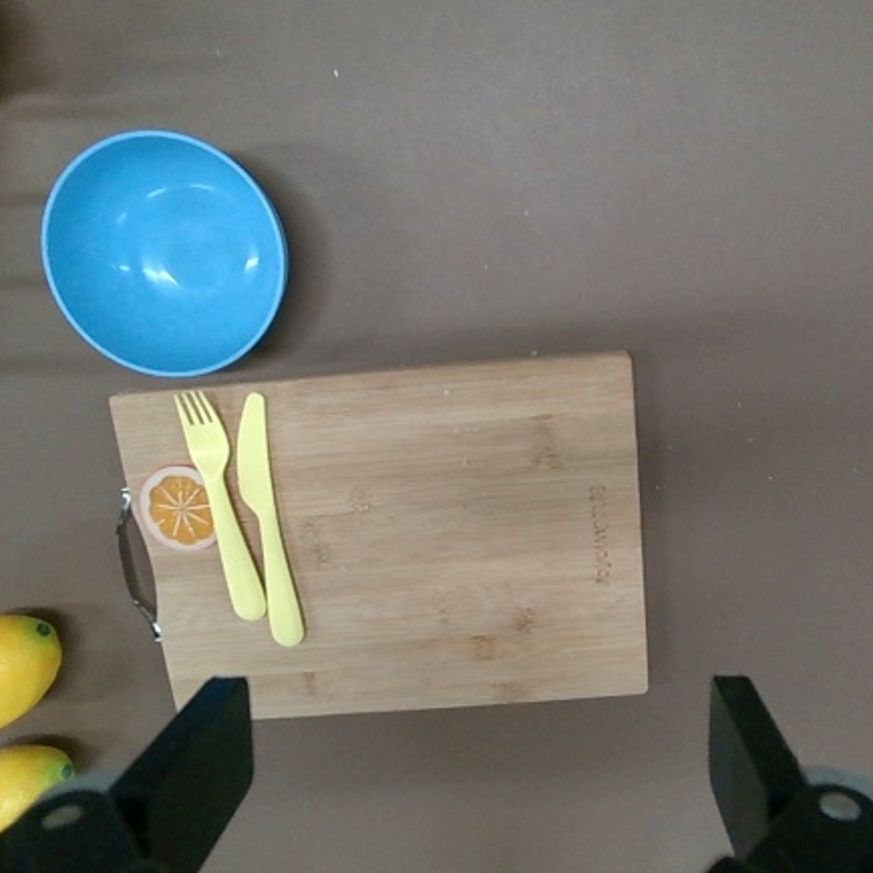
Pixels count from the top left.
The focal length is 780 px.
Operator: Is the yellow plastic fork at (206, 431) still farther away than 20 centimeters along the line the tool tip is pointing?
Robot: Yes.
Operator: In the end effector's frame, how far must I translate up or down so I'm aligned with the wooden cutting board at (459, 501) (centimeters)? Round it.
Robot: The TCP, moving up or down in the end effector's frame to center on the wooden cutting board at (459, 501), needs to go 3 centimeters down.
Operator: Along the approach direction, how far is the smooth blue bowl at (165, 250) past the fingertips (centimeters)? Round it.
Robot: The smooth blue bowl at (165, 250): 31 centimeters.
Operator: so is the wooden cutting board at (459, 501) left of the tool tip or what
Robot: Yes.
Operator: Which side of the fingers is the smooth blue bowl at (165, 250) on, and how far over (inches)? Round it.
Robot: 8 inches to the left, approximately.
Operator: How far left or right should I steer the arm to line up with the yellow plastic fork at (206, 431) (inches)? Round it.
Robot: 8 inches to the left to line up with the yellow plastic fork at (206, 431).
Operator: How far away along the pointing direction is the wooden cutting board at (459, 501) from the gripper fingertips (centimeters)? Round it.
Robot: Looks like 33 centimeters.
